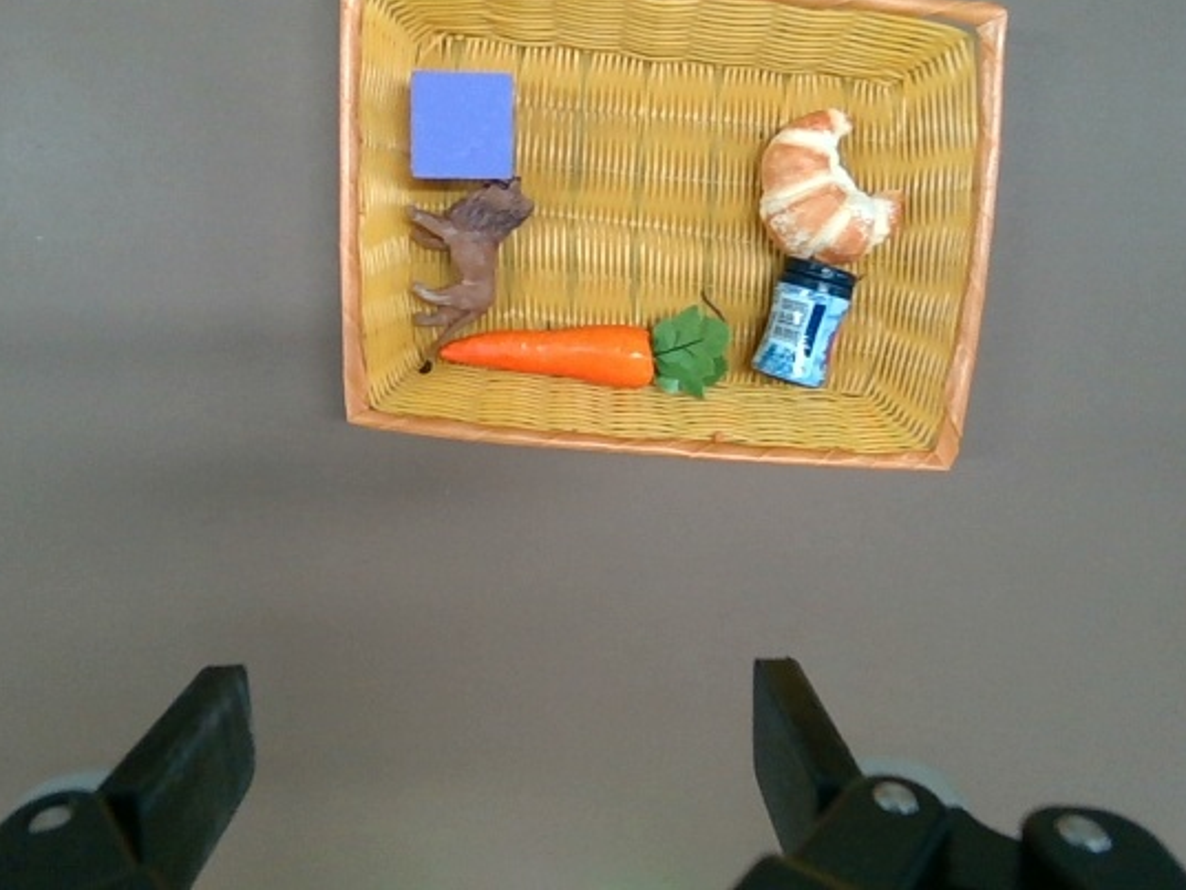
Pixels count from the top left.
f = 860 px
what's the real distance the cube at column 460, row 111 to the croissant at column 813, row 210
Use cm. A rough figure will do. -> 22
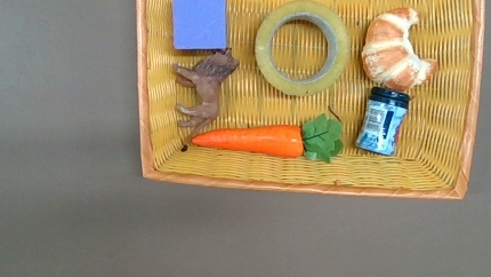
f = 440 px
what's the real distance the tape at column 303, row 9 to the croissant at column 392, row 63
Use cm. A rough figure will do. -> 12
